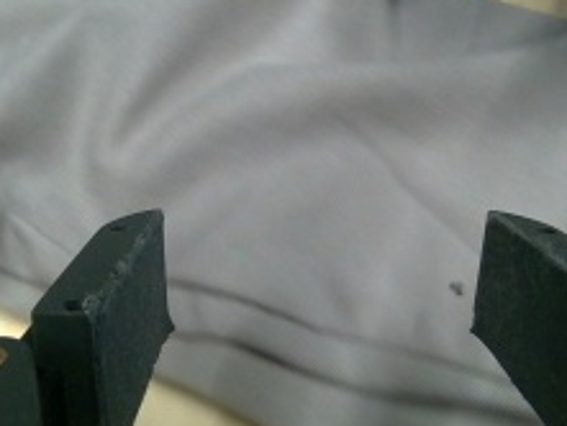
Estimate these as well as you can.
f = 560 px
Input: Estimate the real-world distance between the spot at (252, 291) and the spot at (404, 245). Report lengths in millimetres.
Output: 42 millimetres
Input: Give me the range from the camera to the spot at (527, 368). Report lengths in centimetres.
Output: 8.2 centimetres
